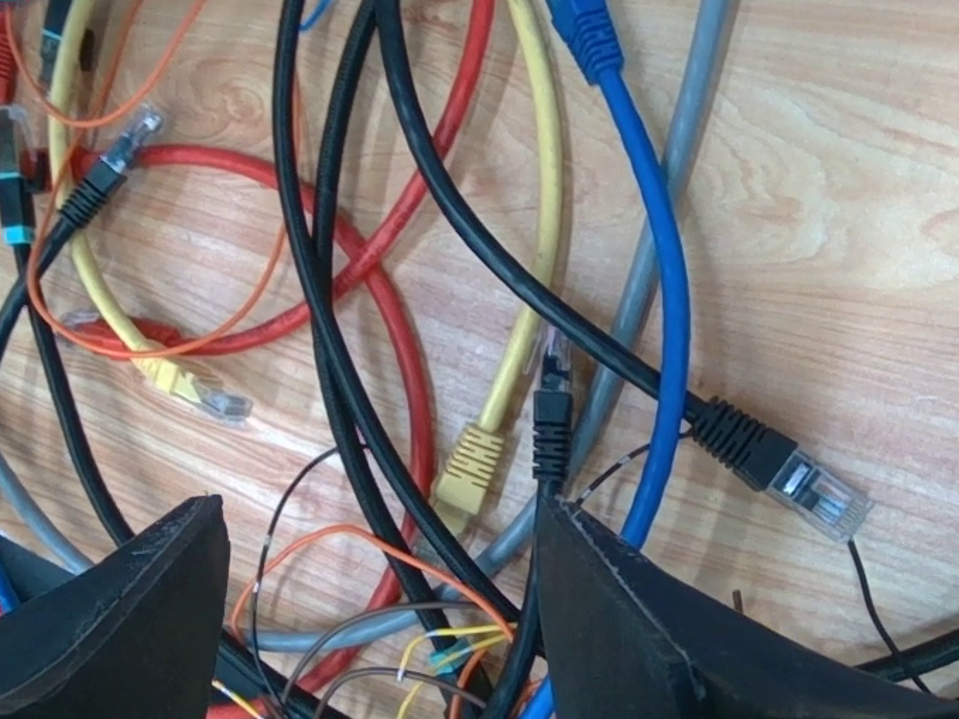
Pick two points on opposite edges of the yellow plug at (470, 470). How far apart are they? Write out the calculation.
Actual size ≈ 2.8 cm
Edge pixels: (444, 523), (490, 431)
Size in the image = √((490 - 444)² + (523 - 431)²) = 103 px
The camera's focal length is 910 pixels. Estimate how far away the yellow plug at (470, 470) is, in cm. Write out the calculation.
Depth = focal length · actual size / size in the image = 910 · 2.8 / 103 = 24.7 cm
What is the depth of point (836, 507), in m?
0.206
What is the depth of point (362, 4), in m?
0.240
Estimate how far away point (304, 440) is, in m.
0.273
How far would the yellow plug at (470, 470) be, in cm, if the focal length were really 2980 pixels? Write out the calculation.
Depth = focal length · actual size / size in the image = 2980 · 2.8 / 103 = 81.0 cm
